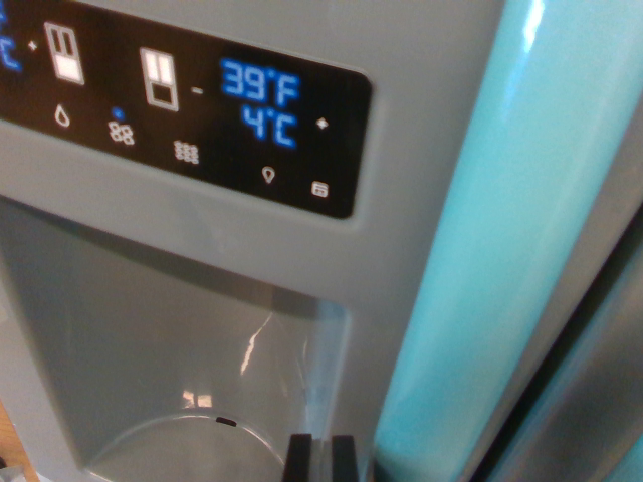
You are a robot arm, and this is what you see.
[INFO] the point at column 346, row 458 distance to camera: 13.0 cm
[INFO] distance from the point at column 1, row 431 to the point at column 346, row 458: 48.6 cm
[INFO] the point at column 1, row 431 depth value: 51.6 cm
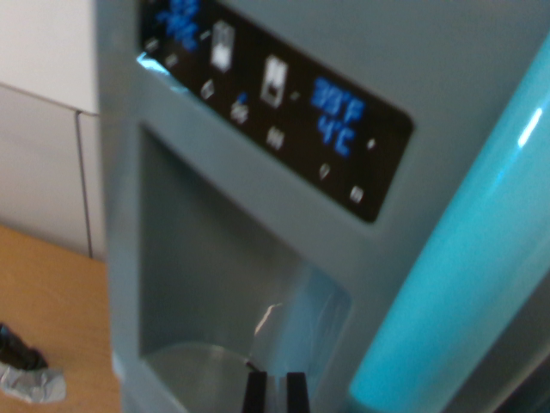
[INFO] the point at column 29, row 144 distance to camera: 56.1 cm
[INFO] distance from the point at column 70, row 377 to the point at column 28, row 50: 31.6 cm
[INFO] the point at column 28, row 50 depth value: 48.5 cm
